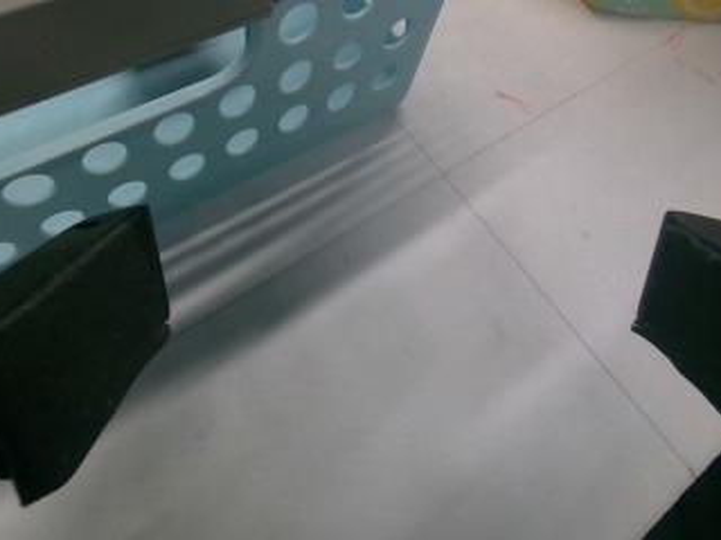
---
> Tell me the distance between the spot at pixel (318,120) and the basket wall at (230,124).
Somewhere around 3.1 cm.
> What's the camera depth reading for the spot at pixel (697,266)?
The spot at pixel (697,266) sits about 7.1 cm away.
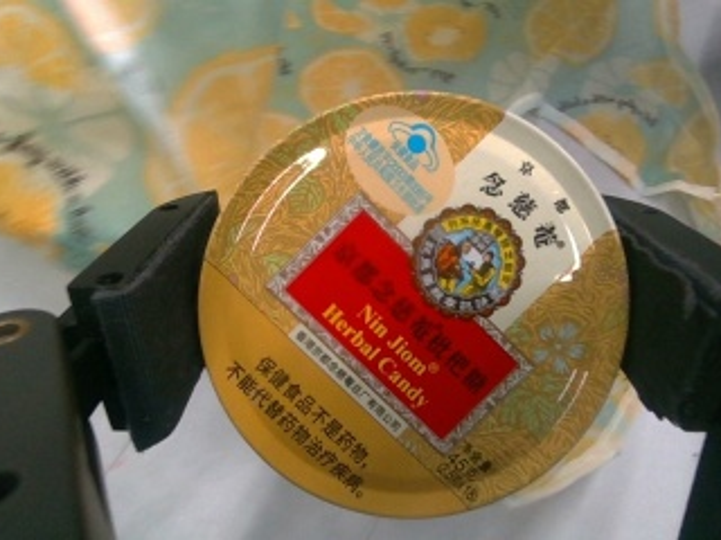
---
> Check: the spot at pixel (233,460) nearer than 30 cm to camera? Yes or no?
Yes
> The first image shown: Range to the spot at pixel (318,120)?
Roughly 13.5 cm.
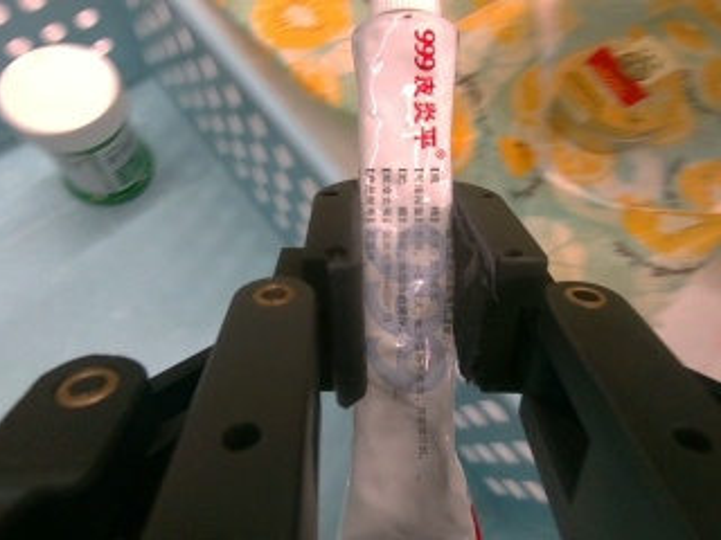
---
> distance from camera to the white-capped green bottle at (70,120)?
17.5 cm from the camera.
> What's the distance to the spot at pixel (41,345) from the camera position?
I'd say 19.9 cm.
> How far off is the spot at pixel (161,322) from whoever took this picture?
It's about 20.8 cm away.
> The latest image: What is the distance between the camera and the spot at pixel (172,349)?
The depth is 20.4 cm.
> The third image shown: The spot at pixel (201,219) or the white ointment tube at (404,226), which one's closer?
The white ointment tube at (404,226), by the look of it.
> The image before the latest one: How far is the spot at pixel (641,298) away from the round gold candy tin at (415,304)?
Just about 3.6 cm.
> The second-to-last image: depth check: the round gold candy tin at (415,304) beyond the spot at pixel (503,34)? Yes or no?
No
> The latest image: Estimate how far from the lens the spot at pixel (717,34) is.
Its depth is about 29.6 cm.
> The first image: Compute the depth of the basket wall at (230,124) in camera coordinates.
11.2 cm or so.
